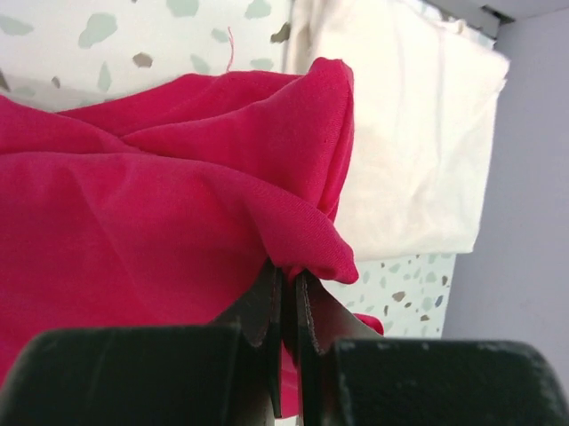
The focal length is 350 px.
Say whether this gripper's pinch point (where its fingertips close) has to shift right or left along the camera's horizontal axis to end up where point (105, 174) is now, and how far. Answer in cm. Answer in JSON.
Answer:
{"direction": "left", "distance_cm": 7.8}

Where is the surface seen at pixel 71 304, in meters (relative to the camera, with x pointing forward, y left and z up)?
(0.166, 0.106, -0.041)

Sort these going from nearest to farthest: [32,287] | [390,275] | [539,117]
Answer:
[32,287] < [390,275] < [539,117]

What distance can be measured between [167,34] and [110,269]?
0.460ft

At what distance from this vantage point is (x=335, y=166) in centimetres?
12.8

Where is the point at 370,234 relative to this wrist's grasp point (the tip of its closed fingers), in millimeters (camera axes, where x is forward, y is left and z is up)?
(155, -70, 4)

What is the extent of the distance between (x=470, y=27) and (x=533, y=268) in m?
0.29

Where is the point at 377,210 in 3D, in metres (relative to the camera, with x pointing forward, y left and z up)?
(0.304, -0.074, 0.007)

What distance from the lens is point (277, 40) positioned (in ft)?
0.80

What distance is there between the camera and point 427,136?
0.32 meters

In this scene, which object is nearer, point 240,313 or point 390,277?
point 240,313

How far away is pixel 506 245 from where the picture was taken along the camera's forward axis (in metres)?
0.43

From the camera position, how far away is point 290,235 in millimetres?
114

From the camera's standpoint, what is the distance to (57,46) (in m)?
0.18

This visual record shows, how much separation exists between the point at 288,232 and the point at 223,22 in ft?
0.57

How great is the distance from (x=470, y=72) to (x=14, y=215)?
0.38 m

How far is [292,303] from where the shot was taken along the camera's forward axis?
0.09m

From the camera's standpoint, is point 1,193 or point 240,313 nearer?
point 240,313

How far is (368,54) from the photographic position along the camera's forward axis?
0.842 feet

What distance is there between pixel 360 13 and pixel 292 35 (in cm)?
4.9

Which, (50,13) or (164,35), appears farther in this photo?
(164,35)

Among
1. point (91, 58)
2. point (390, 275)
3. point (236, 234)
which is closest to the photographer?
point (236, 234)

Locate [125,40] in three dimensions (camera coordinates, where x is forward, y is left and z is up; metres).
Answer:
(0.194, 0.093, 0.100)

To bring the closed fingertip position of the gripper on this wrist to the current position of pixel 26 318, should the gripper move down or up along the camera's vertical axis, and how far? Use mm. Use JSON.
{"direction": "down", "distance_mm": 30}

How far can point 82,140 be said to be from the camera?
16.5 cm

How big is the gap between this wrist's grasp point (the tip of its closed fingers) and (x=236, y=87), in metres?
0.10

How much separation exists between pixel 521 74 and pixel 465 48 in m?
0.14
